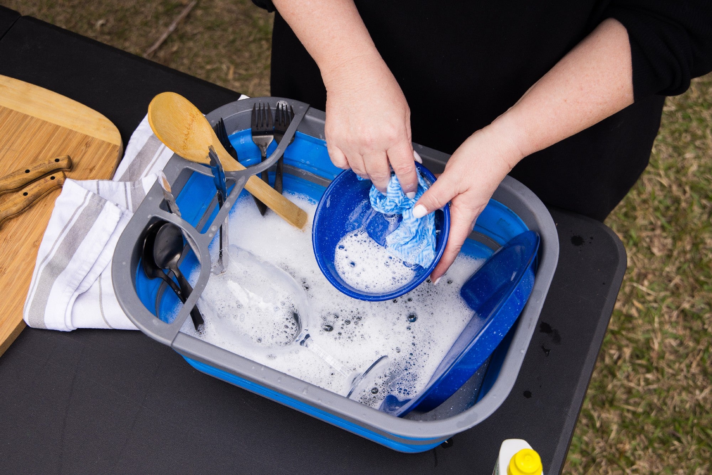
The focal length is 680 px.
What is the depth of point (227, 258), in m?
0.75
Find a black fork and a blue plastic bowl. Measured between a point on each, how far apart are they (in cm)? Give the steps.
Black fork: pixel (262, 131), depth ≈ 76.4 cm
Blue plastic bowl: pixel (357, 215), depth ≈ 80.8 cm
Offset across the image ≈ 14.1 cm
Depth offset = 80.8 − 76.4 = 4.4 cm
Total distance = √(offset across the image² + depth offset²) = √(14.1² + 4.4²) = 14.8 cm
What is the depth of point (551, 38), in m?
0.73
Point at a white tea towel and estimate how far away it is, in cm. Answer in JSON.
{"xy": [89, 241], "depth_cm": 81.1}
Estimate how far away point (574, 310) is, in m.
0.81
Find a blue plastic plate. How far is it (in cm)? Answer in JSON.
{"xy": [484, 324], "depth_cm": 65.1}
